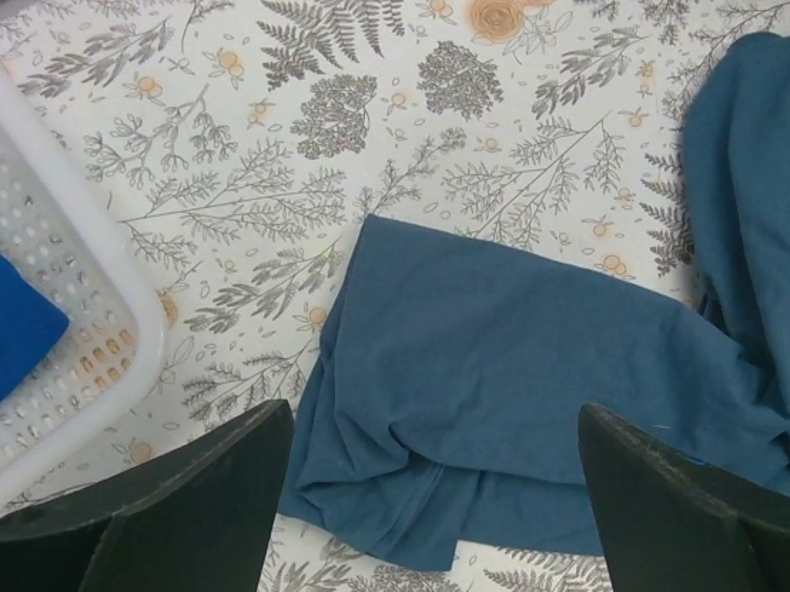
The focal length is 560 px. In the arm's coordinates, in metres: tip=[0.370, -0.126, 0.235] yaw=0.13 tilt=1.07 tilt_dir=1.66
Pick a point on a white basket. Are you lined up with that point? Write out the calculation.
White basket: at (54, 231)
Where the gripper would land if it went straight down: (413, 435)
Error right in the image ≈ -0.233 m
Error up in the image ≈ 0.129 m
Image right, in the arm's axes = (cos(yaw), sin(yaw)) = (cos(0.13), sin(0.13)) = (0.992, 0.130)
Image up, in the arm's axes = (-sin(yaw), cos(yaw)) = (-0.130, 0.992)
Move = error right * image right + error up * image up = -0.233 * (0.992, 0.130) + 0.129 * (-0.130, 0.992) = (-0.248, 0.098) m
New position = tip + move = (0.370, -0.126) + (-0.248, 0.098) = (0.122, -0.028) m
Length of the move = sqrt((-0.248)^2 + 0.098^2) = 0.267 m
Lined up (within 0.02 m)? 0.267 >= 0.02, so no
